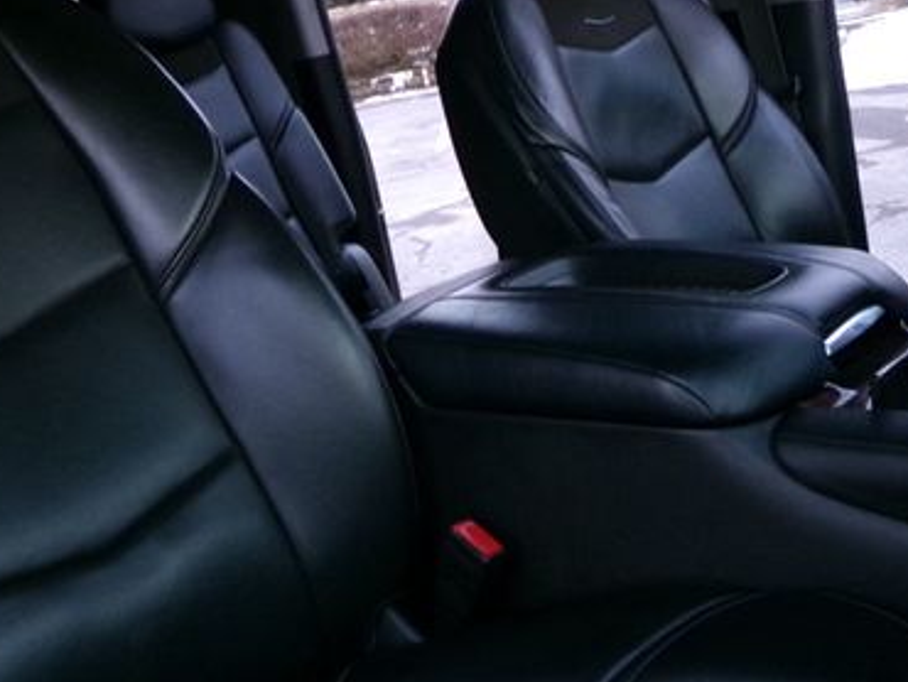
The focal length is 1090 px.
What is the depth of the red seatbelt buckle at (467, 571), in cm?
89.5
